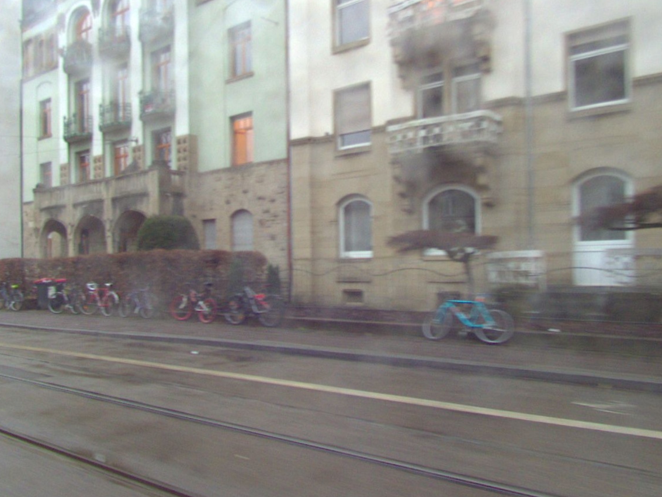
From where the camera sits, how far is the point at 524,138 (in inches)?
650

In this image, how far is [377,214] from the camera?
1917cm

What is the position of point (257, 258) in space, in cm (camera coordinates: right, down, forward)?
(-246, 31, 1924)

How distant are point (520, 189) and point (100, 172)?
19414 millimetres

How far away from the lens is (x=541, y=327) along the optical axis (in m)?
11.3

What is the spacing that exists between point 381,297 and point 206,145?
9.93m

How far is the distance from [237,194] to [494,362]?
15215mm

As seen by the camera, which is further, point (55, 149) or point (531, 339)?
point (55, 149)

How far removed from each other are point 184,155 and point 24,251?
1500 cm

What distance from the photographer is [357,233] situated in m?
20.4

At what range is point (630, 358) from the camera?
9400 millimetres

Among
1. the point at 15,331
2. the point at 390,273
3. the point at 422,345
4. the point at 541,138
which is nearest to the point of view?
the point at 422,345

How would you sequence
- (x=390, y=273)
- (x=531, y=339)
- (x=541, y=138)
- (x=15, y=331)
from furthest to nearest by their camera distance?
(x=390, y=273) > (x=541, y=138) > (x=15, y=331) > (x=531, y=339)

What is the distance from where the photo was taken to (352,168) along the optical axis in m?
19.7

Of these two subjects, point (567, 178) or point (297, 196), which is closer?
point (567, 178)

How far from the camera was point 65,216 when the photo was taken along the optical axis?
26125 mm

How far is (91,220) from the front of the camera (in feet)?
83.7

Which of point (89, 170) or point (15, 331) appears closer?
point (15, 331)

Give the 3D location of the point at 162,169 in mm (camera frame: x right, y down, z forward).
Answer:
(-6639, -3017, 22442)

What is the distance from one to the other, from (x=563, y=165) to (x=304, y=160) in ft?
27.6

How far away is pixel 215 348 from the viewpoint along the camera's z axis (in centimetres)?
1131

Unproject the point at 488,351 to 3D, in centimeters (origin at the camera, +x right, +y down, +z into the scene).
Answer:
(265, 171, 1020)

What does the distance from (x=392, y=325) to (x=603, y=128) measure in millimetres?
8040
